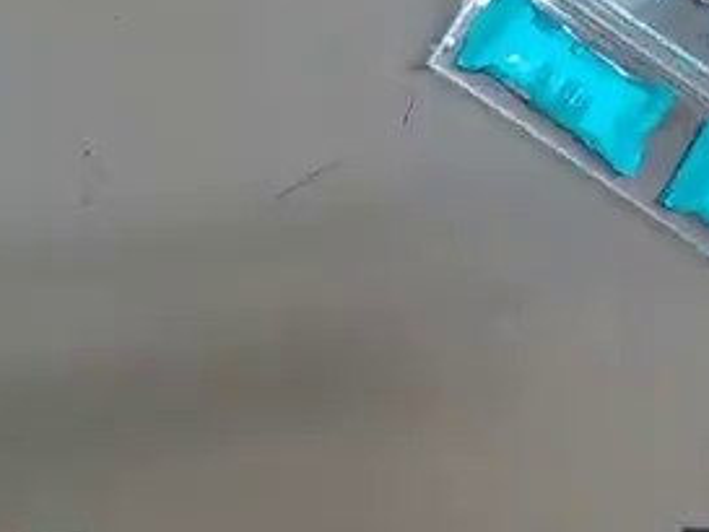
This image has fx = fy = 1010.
> So how far away from us is the point at (416, 164) in this picture?
[a] 59.0 centimeters
[b] 87.5 centimeters
a
> So how far away from us is the point at (416, 385) in this picture?
[a] 113.8 centimeters
[b] 61.5 centimeters
b
> So how far away from us is the point at (22, 206) in this picture?
[a] 108.2 centimeters
[b] 61.6 centimeters
b
> So how far away from us is the point at (588, 310) in this picture?
[a] 120.8 centimeters
[b] 59.7 centimeters
b
> So how far away from us is the point at (668, 195) in this picture?
[a] 161.3 centimeters
[b] 56.1 centimeters
[c] 273.6 centimeters
[d] 95.1 centimeters
b
